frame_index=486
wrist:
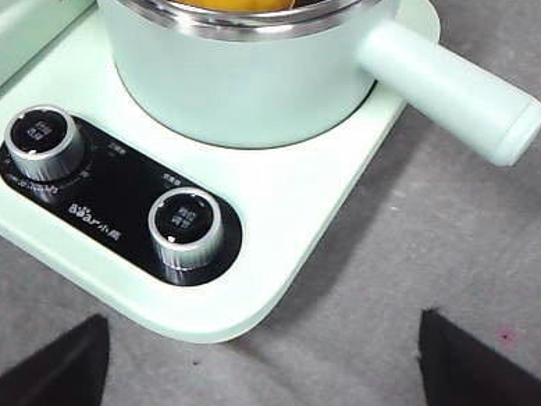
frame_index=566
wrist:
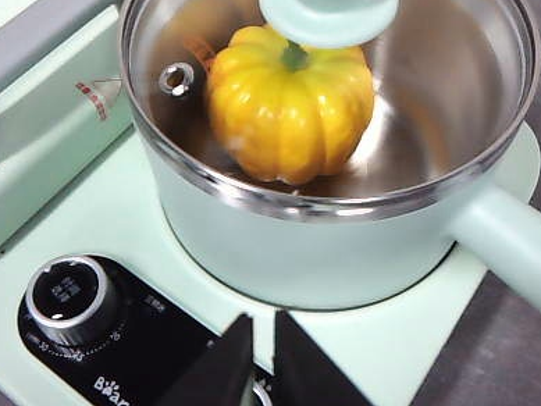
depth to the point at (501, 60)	24.3cm
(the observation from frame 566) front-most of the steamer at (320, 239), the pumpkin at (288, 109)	the steamer
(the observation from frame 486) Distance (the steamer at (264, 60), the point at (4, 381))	19.5cm
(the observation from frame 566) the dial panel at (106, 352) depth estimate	26.3cm
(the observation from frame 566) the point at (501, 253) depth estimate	22.5cm
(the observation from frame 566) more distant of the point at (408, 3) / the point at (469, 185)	the point at (408, 3)
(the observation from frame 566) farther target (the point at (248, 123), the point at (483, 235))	the point at (248, 123)
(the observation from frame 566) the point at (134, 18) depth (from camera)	24.4cm
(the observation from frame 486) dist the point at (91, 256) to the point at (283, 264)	8.9cm
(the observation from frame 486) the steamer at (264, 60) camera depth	26.4cm
